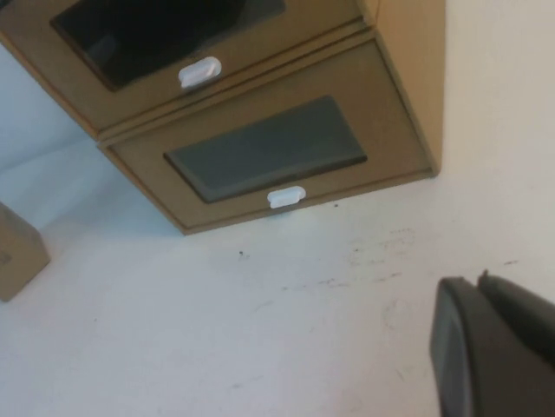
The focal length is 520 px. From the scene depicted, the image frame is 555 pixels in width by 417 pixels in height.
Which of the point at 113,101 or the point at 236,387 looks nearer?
the point at 236,387

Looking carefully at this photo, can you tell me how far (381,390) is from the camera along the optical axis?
33.8 centimetres

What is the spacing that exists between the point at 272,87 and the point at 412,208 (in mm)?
151

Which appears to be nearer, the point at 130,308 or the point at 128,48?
the point at 128,48

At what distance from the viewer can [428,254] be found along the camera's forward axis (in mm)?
392

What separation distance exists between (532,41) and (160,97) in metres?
0.35

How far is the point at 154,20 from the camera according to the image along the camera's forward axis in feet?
1.32

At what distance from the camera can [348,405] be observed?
1.130ft

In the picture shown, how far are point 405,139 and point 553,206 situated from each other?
0.381 ft

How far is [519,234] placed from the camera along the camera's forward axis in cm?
36.2

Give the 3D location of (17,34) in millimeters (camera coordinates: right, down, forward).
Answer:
(-209, -149, 436)

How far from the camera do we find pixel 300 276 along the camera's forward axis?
450 mm

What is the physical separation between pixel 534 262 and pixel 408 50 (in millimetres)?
182

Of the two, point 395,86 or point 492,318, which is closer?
point 492,318

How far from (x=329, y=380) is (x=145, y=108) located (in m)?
0.28

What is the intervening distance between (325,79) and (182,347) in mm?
262

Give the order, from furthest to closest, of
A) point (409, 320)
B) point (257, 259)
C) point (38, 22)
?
1. point (257, 259)
2. point (38, 22)
3. point (409, 320)

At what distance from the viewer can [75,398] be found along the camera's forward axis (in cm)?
50.0

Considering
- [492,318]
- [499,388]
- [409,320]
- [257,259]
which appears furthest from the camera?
[257,259]

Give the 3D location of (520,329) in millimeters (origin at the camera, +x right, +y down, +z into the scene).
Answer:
(44, 20, 93)

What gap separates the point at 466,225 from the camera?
39.1cm

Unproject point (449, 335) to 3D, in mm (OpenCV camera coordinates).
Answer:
(35, 24, 105)

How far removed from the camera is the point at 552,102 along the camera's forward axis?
42.7 cm
